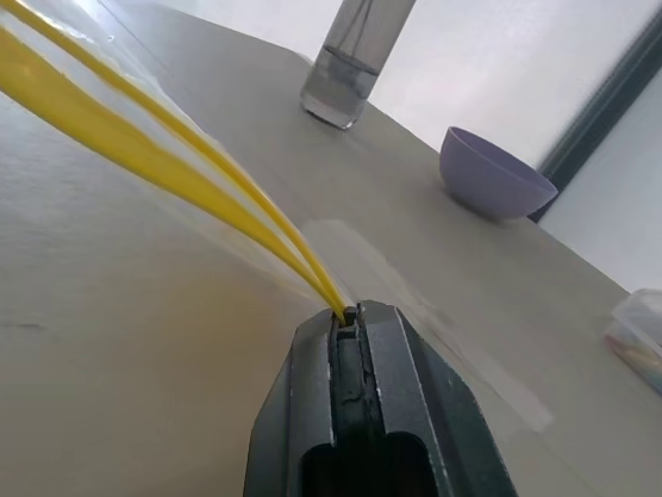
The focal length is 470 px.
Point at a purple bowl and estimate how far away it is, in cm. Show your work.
Location: (493, 184)
Edges: (441, 153), (537, 208)
Size in the image = sqrt((537 - 441)^2 + (208 - 153)^2) = 111 px
Real size: about 11.7 cm
Distance = focal length * real size / size in the image = 470 * 11.7 / 111 = 49.5 cm
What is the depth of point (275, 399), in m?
0.071
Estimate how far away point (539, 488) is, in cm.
20.7
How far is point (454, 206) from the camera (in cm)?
51.6
